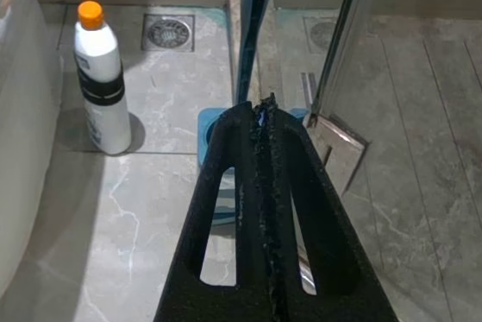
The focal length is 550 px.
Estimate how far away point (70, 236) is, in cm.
81.6
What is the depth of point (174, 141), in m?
0.913
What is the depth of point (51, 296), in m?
0.758
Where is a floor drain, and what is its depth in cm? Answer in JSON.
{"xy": [167, 28], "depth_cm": 107.6}
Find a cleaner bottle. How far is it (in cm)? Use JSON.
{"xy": [94, 39], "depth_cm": 72.3}
